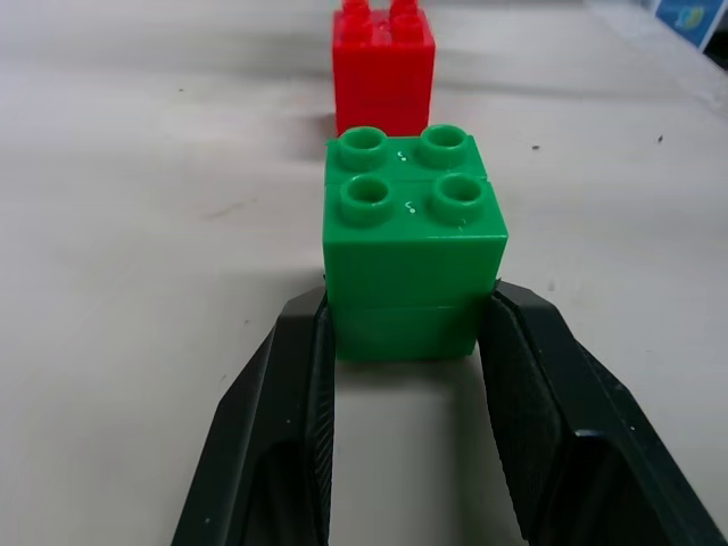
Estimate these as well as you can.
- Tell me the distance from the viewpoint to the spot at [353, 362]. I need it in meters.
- About 0.111 m.
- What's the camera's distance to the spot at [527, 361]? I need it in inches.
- About 2.7 in.
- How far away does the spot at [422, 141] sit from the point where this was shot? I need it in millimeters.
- About 96 mm.
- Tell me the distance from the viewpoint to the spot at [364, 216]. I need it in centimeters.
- About 8.0 cm.
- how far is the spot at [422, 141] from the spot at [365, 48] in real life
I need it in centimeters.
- About 5.5 cm.
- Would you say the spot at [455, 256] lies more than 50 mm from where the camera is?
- Yep.
